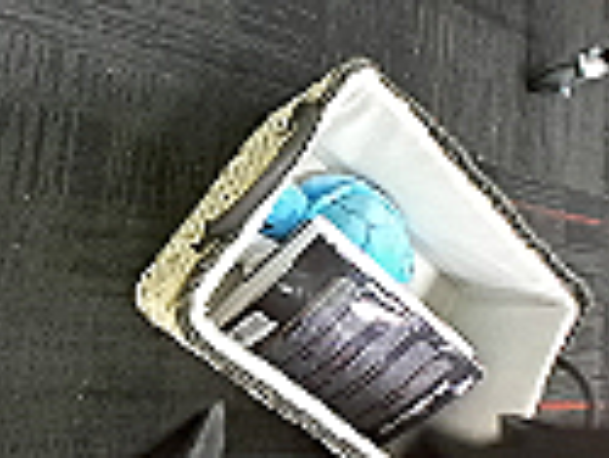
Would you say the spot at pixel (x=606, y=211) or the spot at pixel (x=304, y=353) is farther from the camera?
The spot at pixel (x=606, y=211), by depth.
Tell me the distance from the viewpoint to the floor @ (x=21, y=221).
Somewhere near 15.7 inches.
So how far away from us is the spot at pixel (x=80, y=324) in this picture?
Looks like 16.4 inches.
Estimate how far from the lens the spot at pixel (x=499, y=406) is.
18.8 inches from the camera.
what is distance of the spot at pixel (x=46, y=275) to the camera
It's roughly 16.0 inches from the lens.
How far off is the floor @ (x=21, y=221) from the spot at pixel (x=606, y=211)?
I get 37.9 inches.
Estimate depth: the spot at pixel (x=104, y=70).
17.7 inches, roughly.
